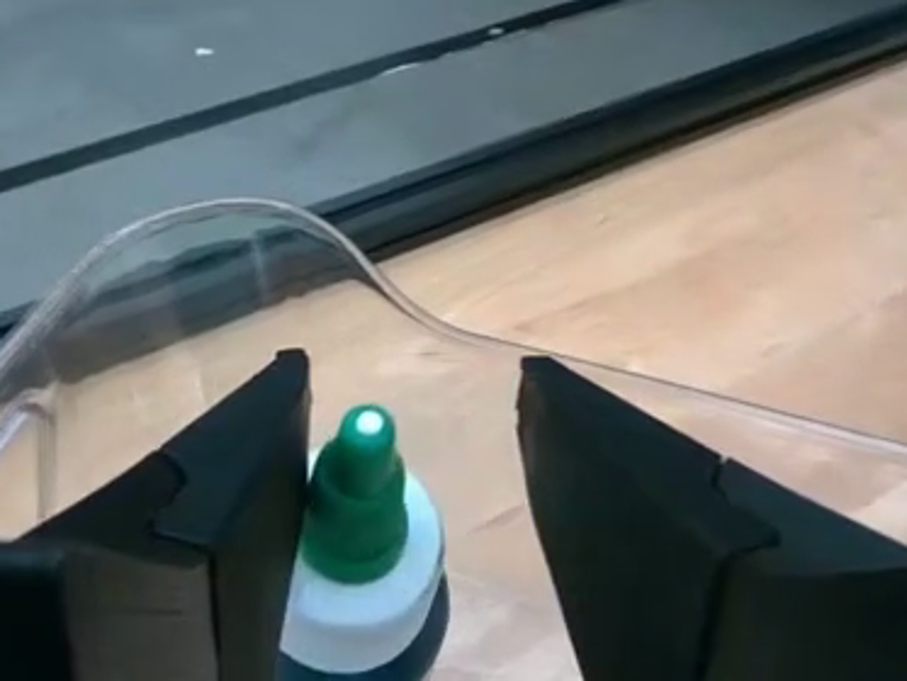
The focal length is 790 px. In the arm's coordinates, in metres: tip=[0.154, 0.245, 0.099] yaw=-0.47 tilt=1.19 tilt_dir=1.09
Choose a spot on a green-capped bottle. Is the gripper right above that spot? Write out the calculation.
Green-capped bottle: pixel (363, 511)
Spot straight below the gripper: below the image
Gap right in the image ≈ -0.007 m
Gap up in the image ≈ -0.017 m, after correcting for the viewing angle (in raw pixels, the point is above the landing spot)
Image right, in the arm's axes = (cos(yaw), sin(yaw)) = (cos(-0.47), sin(-0.47)) = (0.892, -0.453)
Image up, in the arm's axes = (-sin(yaw), cos(yaw)) = (0.453, 0.892)
Move = gap right × image right + gap up × image up = -0.007 × (0.892, -0.453) + (-0.017) × (0.453, 0.892) = (-0.014, -0.012) m
Target = tip + move = (0.154, 0.245) + (-0.014, -0.012) = (0.140, 0.233) m
Distance to move = √((-0.014)² + (-0.012)²) = 0.018 m
Lined up (within 0.02 m)? 0.018 < 0.02, so yes
